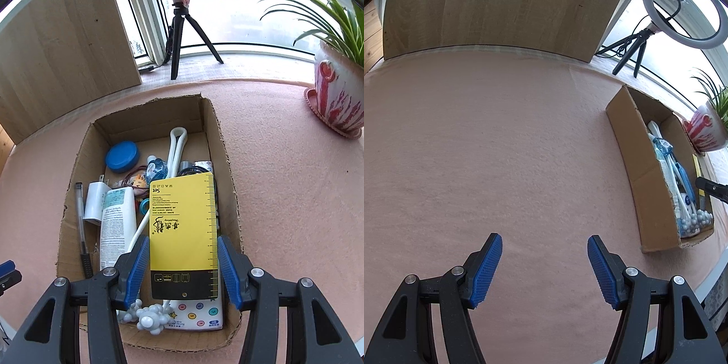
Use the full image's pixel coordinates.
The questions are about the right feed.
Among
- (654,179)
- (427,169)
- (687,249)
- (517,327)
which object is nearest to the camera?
(517,327)

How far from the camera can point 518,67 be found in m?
0.273

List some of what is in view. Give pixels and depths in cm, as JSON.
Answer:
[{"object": "box", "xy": [633, 179], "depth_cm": 23.1}]

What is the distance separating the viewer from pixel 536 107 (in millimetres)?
240

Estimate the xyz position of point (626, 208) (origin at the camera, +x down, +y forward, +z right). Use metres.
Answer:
(0.036, 0.219, 0.111)

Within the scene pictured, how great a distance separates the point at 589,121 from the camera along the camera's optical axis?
263mm

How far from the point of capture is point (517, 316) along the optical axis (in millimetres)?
132

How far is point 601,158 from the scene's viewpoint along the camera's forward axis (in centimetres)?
23.8

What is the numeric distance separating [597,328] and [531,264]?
0.121 metres

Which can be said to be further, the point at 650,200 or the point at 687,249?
the point at 687,249

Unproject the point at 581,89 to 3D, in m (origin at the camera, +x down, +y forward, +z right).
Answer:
(-0.178, 0.297, 0.068)

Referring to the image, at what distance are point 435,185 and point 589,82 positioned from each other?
342mm

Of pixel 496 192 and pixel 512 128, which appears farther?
pixel 512 128

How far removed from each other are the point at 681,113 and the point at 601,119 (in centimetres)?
57.3

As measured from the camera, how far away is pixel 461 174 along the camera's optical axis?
0.561ft

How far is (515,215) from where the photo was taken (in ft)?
0.565

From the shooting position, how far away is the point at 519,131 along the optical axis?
21.4cm

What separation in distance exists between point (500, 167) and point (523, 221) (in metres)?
0.065
